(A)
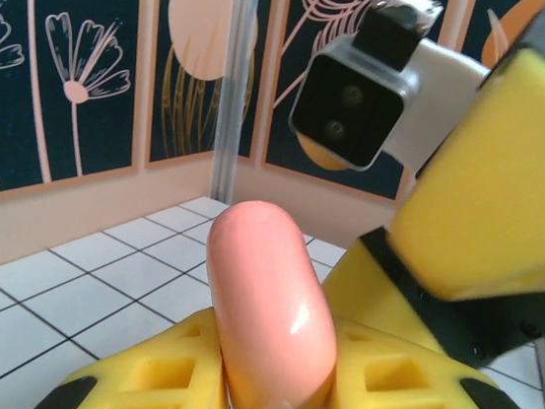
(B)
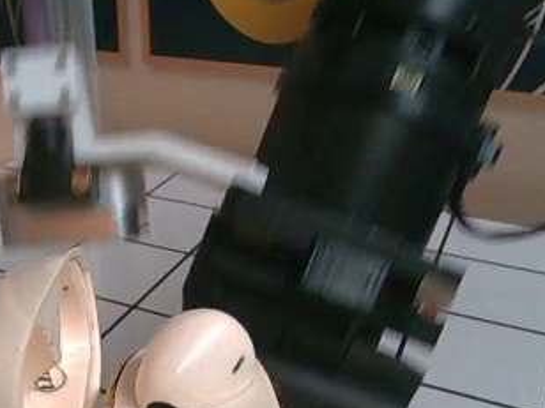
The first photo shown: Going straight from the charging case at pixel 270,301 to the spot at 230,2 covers 88.3 centimeters.
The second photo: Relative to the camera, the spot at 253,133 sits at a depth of 84.5 centimeters.
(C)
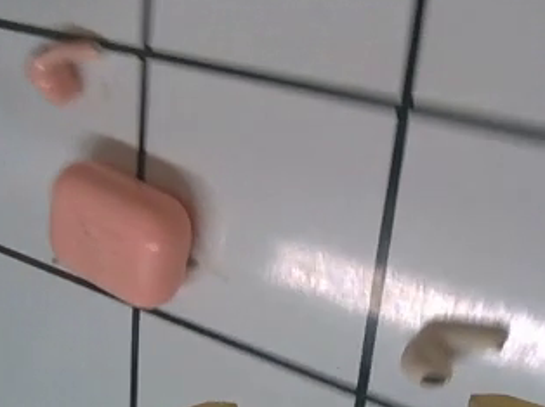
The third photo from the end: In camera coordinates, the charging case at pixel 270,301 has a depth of 6.5 centimeters.
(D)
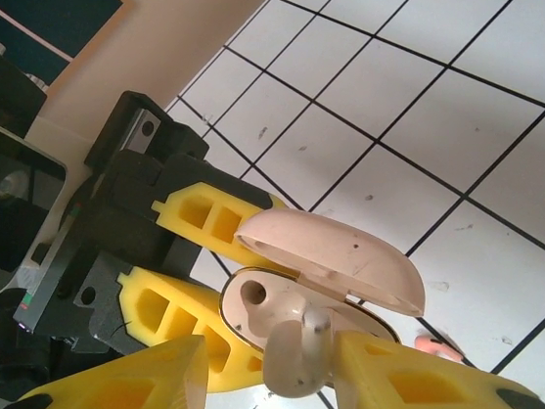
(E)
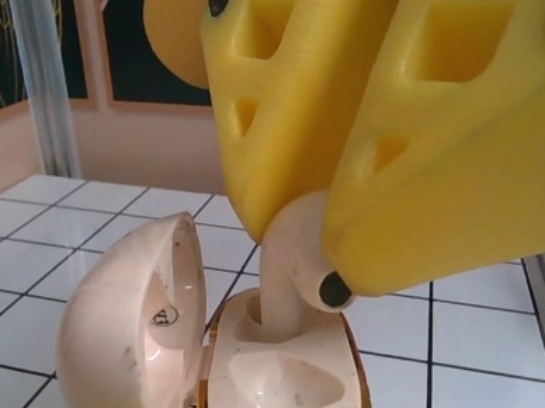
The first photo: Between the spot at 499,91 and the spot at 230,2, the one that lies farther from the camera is the spot at 230,2.
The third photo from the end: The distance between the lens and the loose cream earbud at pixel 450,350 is 21.1 centimeters.
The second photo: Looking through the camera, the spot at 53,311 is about 7.9 centimeters away.
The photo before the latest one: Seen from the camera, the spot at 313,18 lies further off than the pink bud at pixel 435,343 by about 22.5 centimeters.
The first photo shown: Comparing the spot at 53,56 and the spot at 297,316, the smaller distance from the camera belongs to the spot at 297,316.
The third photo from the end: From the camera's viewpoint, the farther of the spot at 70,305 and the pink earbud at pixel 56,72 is the spot at 70,305.
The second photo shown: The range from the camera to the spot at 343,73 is 19.4 centimeters.
